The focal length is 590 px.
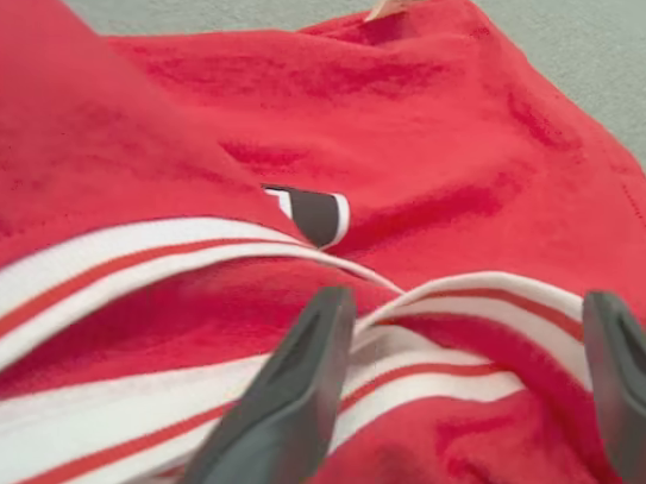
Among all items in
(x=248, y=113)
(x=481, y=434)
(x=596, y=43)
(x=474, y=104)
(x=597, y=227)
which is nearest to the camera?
(x=481, y=434)

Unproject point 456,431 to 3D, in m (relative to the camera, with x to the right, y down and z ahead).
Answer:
(0.028, 0.040, 0.119)

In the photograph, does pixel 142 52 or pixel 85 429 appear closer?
pixel 85 429

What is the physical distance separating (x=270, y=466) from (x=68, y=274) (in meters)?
0.074

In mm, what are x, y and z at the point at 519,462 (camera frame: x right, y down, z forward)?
(40, 46, 113)

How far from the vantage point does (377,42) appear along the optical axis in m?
0.272

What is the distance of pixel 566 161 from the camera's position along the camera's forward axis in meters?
0.228

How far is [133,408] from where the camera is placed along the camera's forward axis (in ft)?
0.430

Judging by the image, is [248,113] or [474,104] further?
[474,104]

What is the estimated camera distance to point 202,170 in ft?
0.525

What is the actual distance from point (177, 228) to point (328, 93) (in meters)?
0.117

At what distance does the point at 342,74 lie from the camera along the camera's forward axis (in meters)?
0.245

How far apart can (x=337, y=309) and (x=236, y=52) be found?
0.156m

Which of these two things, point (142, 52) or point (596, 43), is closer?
point (142, 52)

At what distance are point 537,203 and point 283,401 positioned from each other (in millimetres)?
166

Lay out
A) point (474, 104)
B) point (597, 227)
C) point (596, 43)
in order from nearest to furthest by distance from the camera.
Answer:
point (597, 227)
point (474, 104)
point (596, 43)

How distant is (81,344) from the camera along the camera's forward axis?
0.136 m

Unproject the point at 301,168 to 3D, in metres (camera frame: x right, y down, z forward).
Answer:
(-0.007, -0.026, 0.213)

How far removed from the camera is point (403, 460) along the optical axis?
116 mm

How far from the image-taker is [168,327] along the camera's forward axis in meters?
0.144

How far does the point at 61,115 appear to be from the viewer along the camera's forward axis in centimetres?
14.0

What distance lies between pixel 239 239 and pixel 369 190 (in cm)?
7.1

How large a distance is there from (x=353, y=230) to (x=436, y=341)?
0.061 meters
